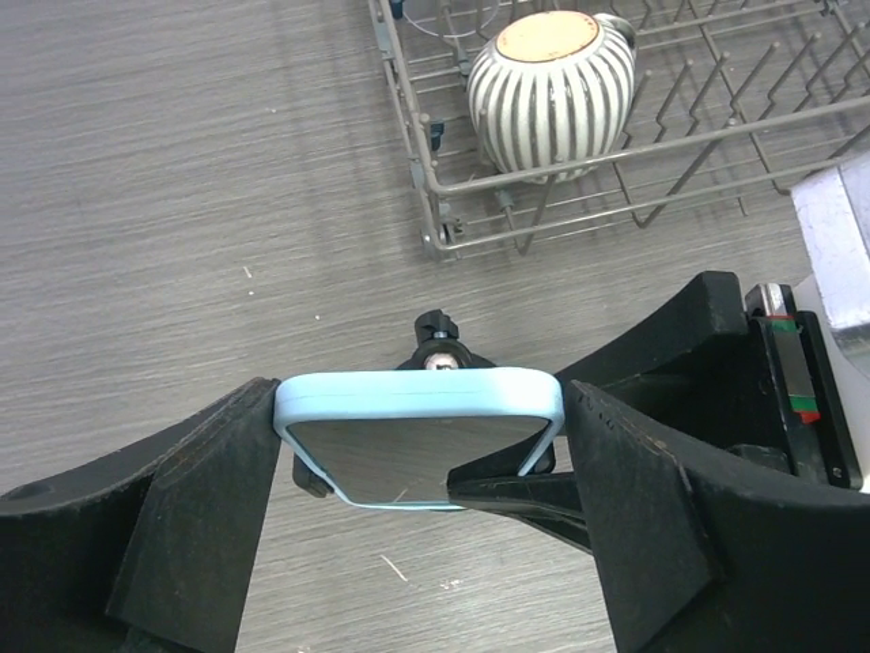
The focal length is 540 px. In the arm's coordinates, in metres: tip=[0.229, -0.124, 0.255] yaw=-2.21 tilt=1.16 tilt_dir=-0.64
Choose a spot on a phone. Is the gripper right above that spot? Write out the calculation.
Phone: at (382, 436)
Going straight down, the gripper lands at: (424, 394)
Gap right in the image ≈ -0.011 m
Gap up in the image ≈ -0.012 m
Image right, in the arm's axes = (cos(yaw), sin(yaw)) = (cos(-2.21), sin(-2.21)) = (-0.597, -0.803)
Image up, in the arm's axes = (-sin(yaw), cos(yaw)) = (0.803, -0.597)
Move = gap right × image right + gap up × image up = -0.011 × (-0.597, -0.803) + (-0.012) × (0.803, -0.597) = (-0.003, 0.016) m
Target = tip + move = (0.229, -0.124) + (-0.003, 0.016) = (0.226, -0.108) m
Distance to move = √((-0.003)² + 0.016²) = 0.016 m
Lined up (within 0.02 m)? 0.016 < 0.02, so yes
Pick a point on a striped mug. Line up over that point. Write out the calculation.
Striped mug: at (551, 82)
Going straight down, the gripper lands at: (424, 394)
Gap right in the image ≈ 0.068 m
Gap up in the image ≈ 0.188 m
Image right, in the arm's axes = (cos(yaw), sin(yaw)) = (cos(-2.21), sin(-2.21)) = (-0.597, -0.803)
Image up, in the arm's axes = (-sin(yaw), cos(yaw)) = (0.803, -0.597)
Move = gap right × image right + gap up × image up = 0.068 × (-0.597, -0.803) + 0.188 × (0.803, -0.597) = (0.110, -0.167) m
Target = tip + move = (0.229, -0.124) + (0.110, -0.167) = (0.339, -0.291) m
Distance to move = √(0.110² + (-0.167)²) = 0.200 m
Already lined up (within 0.02 m)? 0.200 ≥ 0.02, so no
